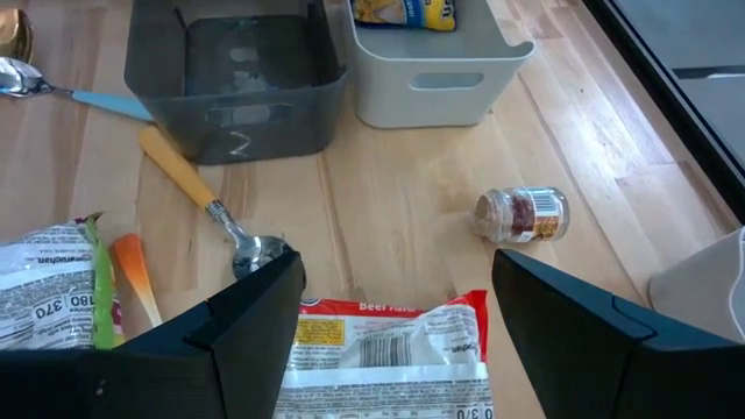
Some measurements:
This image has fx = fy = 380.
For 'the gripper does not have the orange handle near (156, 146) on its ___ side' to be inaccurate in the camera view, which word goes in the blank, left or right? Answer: Left.
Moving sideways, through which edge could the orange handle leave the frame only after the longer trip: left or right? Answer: Right.
